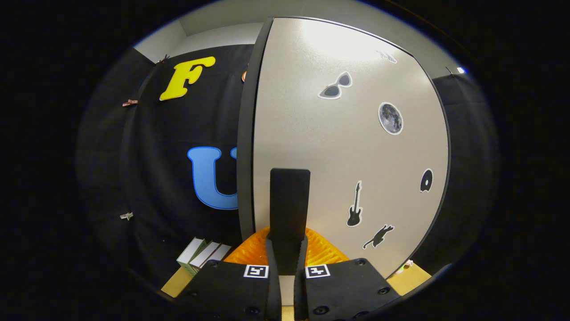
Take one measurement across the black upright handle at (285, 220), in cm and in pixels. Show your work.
Real span: about 2.9 cm
Opposite edges: (269, 220), (306, 222)
Apparent span = sqrt((306 - 269)^2 + (222 - 220)^2) = 37 px
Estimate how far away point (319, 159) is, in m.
0.136
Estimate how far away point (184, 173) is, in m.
0.594
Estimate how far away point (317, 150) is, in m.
0.135
